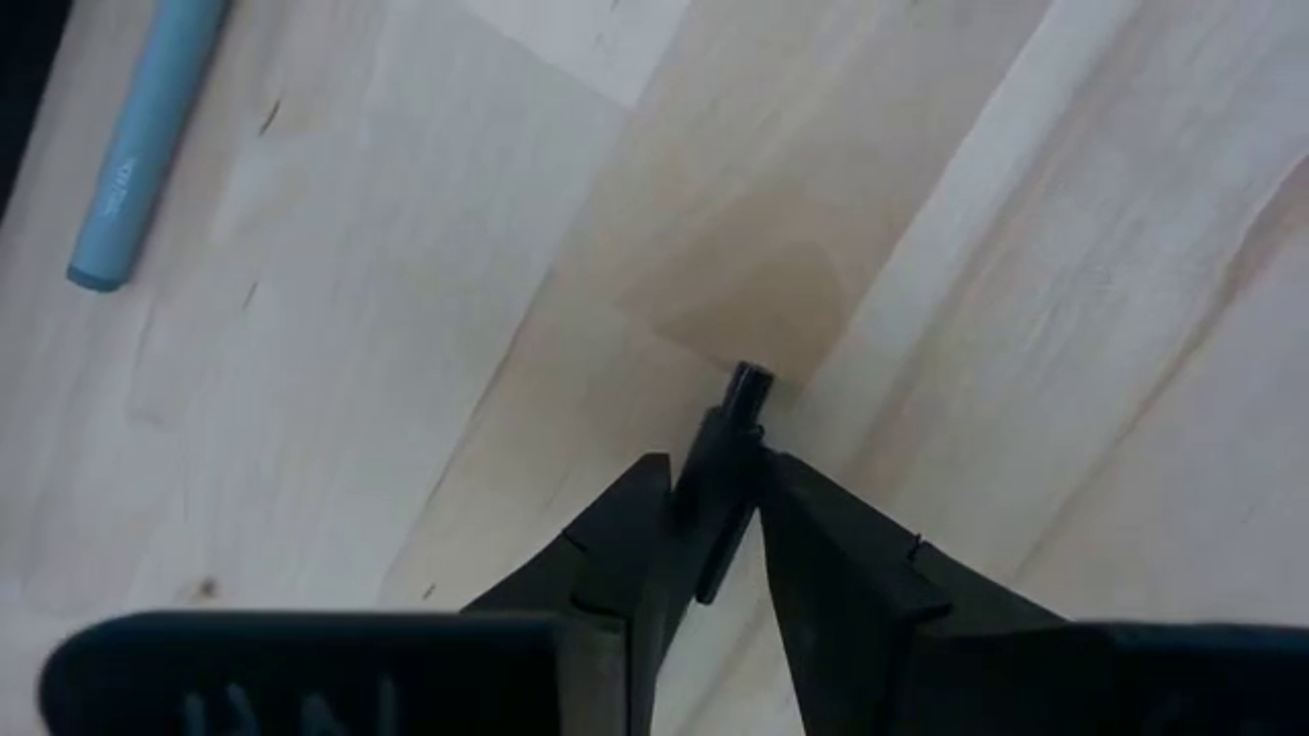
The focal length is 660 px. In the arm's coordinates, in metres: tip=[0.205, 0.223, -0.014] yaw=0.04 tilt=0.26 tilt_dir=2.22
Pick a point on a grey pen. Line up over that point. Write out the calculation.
Grey pen: pixel (170, 64)
Where the gripper would land: (721, 490)
Offset right in the image ≈ -0.089 m
Offset up in the image ≈ 0.071 m
Image right, in the arm's axes = (cos(yaw), sin(yaw)) = (cos(0.04), sin(0.04)) = (0.999, 0.040)
Image up, in the arm's axes = (-sin(yaw), cos(yaw)) = (-0.040, 0.999)
Move = offset right × image right + offset up × image up = -0.089 × (0.999, 0.040) + 0.071 × (-0.040, 0.999) = (-0.092, 0.067) m
New position = tip + move = (0.205, 0.223) + (-0.092, 0.067) = (0.113, 0.290) m
Distance to move = √((-0.092)² + 0.067²) = 0.114 m
Lined up before moving (within 0.02 m)? 0.114 ≥ 0.02, so no
